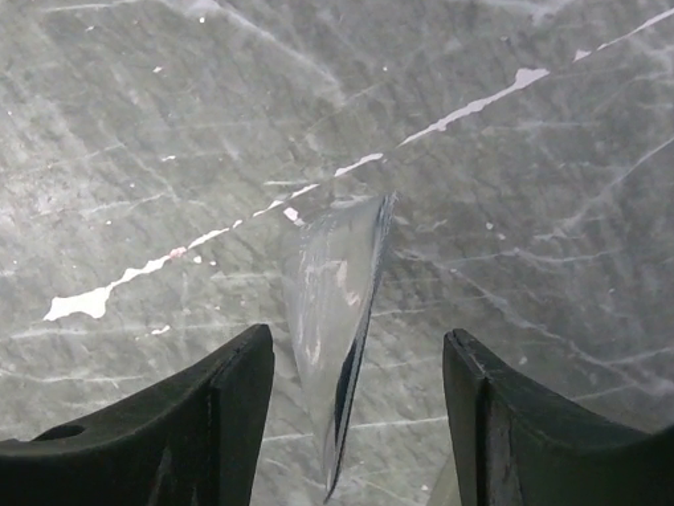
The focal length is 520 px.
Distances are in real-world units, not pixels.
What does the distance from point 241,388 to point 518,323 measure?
25.3 centimetres

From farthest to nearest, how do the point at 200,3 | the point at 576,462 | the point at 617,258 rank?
the point at 617,258 > the point at 200,3 > the point at 576,462

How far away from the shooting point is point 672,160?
1.058 ft

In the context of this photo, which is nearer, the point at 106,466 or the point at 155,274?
the point at 106,466

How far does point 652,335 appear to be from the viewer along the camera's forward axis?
339 millimetres

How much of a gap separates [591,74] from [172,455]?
12.79 inches

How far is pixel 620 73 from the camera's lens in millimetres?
312

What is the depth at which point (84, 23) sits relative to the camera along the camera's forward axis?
11.34 inches

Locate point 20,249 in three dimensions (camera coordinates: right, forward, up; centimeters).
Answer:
(-17.5, 30.1, 0.1)

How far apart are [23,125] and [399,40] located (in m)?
0.210

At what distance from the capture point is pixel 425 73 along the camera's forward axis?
0.304 meters

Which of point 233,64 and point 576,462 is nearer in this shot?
point 576,462

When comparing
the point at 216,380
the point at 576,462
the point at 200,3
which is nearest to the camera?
the point at 576,462

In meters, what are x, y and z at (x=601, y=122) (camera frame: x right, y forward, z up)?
(0.166, 0.316, 0.082)

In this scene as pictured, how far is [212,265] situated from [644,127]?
0.924ft

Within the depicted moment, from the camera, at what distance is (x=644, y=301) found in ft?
1.098

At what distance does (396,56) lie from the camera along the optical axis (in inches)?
11.88

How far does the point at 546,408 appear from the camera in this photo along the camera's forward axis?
3.23 inches

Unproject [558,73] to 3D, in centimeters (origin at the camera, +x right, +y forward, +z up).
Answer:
(13.4, 31.0, 10.9)

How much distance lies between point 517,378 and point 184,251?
0.244 meters

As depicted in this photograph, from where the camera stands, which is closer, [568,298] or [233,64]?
[233,64]

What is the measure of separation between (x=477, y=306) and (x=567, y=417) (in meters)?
0.254

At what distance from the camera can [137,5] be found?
28.9cm
